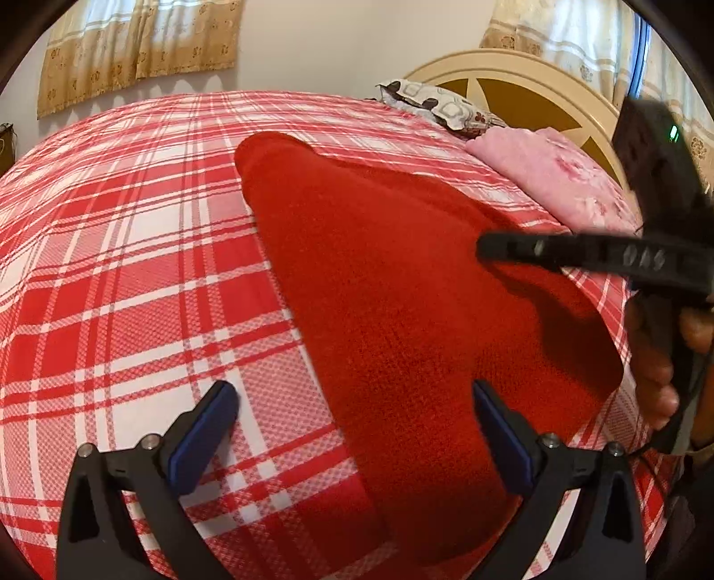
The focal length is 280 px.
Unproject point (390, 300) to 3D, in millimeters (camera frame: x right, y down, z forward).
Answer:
(17, -2, 113)

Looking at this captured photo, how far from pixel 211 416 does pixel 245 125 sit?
462 mm

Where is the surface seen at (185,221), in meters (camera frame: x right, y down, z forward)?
(-0.123, -0.063, 0.173)

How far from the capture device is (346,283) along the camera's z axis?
11.8 centimetres

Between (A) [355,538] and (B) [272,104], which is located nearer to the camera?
(A) [355,538]

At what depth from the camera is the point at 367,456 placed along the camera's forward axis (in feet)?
0.309

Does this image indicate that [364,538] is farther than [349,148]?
No

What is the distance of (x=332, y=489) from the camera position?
0.294 ft

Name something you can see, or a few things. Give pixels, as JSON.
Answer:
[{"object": "fuzzy red knit garment", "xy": [379, 277]}, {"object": "red-and-white plaid bedspread", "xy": [112, 290]}, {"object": "small green light", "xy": [674, 133]}]

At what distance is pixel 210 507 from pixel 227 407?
4.3 cm

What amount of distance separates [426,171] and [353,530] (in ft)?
1.359

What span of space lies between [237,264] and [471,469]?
0.531ft

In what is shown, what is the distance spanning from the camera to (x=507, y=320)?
0.138m

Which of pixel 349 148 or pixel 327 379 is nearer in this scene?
pixel 327 379

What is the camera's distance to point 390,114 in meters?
0.734

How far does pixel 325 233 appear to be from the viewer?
0.129m

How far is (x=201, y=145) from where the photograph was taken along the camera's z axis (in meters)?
0.277

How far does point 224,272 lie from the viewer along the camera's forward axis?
0.150 meters
